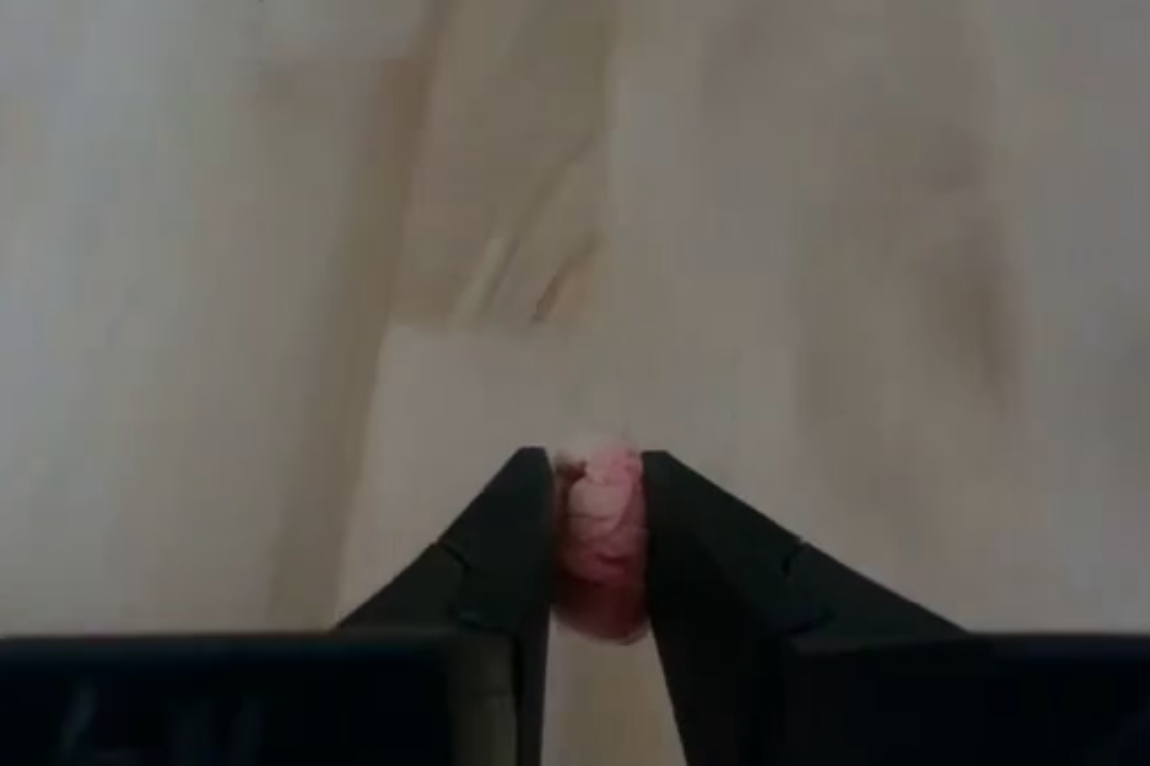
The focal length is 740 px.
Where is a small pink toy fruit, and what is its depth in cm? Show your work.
Pixel: (598, 544)
Opposite edges: (601, 448), (601, 639)
Apparent span = 639 − 448 = 191 px
True span ≈ 2.5 cm
Distance from the camera = focal length × true span ÷ apparent span = 740 × 2.5 ÷ 191 = 9.7 cm
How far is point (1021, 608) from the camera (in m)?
0.15
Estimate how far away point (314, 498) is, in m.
0.16
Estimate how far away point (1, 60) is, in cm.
20.1
